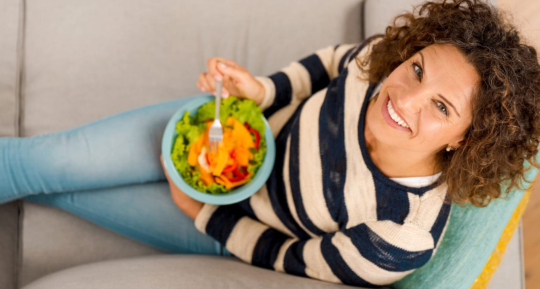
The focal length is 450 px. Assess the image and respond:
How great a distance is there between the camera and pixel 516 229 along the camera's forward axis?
1.23 m

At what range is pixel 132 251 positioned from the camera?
4.36 ft

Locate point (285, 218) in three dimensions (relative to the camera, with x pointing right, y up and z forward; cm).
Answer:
(4, -20, 118)

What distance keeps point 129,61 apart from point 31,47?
293 mm

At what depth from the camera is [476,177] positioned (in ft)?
3.10

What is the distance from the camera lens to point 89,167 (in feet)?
3.96

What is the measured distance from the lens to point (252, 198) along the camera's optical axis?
4.05 feet

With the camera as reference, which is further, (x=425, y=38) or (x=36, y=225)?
(x=36, y=225)

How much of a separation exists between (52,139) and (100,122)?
129 mm

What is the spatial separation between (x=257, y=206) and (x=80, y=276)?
1.50ft

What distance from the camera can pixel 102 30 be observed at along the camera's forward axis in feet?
4.54

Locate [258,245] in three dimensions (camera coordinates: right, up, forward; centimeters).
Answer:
(-3, -26, 116)

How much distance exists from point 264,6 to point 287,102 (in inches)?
13.6

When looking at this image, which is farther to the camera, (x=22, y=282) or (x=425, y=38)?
(x=22, y=282)

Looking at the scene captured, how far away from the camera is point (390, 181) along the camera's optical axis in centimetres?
99

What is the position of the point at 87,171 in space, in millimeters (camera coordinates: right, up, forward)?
(-484, -72, 1209)

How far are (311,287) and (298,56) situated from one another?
29.0 inches

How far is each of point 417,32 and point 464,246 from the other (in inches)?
20.5

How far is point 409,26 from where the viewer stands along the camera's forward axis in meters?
1.09

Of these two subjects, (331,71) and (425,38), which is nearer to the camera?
(425,38)

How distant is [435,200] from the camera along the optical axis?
0.99m
